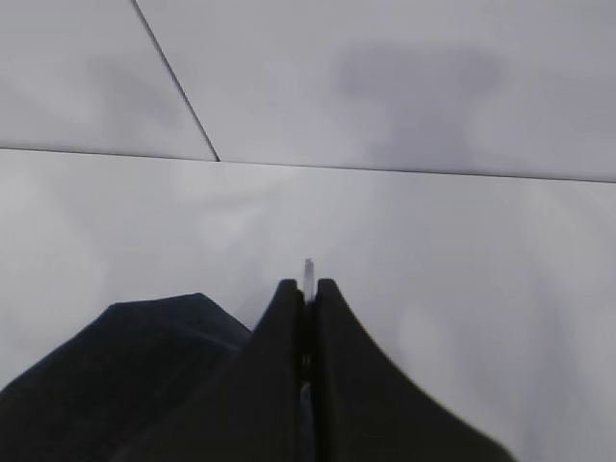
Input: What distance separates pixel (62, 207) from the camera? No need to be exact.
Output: Estimated at 16 in.
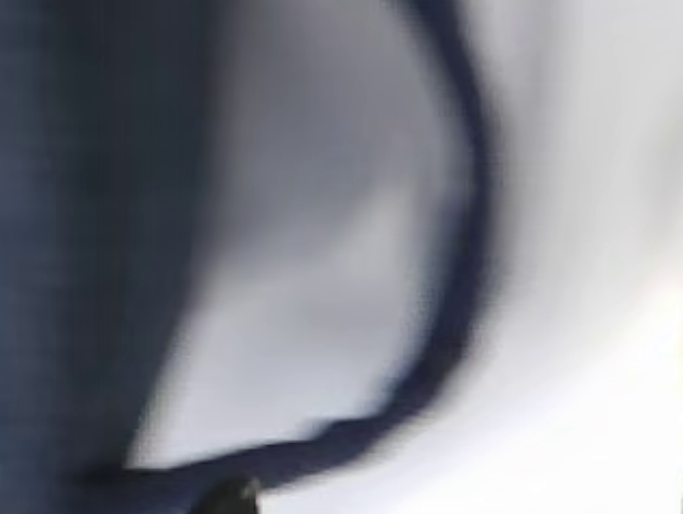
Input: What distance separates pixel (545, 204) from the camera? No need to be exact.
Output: Estimated at 12 in.
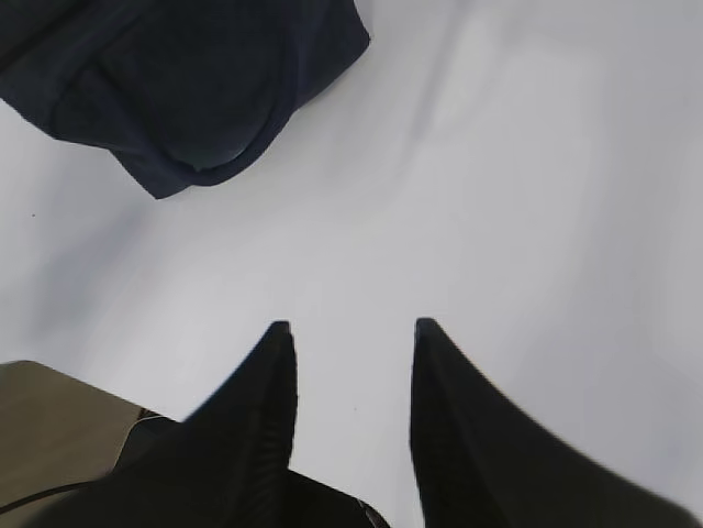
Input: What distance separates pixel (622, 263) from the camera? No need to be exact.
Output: Estimated at 16 in.
